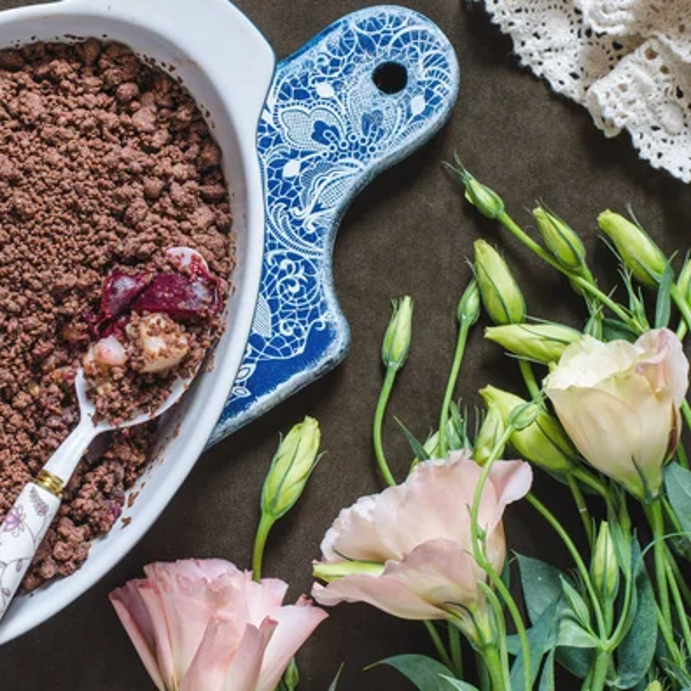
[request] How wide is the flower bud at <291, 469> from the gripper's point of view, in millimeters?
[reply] roughly 16 millimeters
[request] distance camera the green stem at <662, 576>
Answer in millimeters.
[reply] roughly 645 millimeters
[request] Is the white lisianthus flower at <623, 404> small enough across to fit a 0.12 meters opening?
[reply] yes
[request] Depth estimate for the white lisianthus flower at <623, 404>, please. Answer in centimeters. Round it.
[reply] roughly 62 centimeters
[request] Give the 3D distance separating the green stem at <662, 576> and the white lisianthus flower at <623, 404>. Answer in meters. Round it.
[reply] roughly 0.07 meters
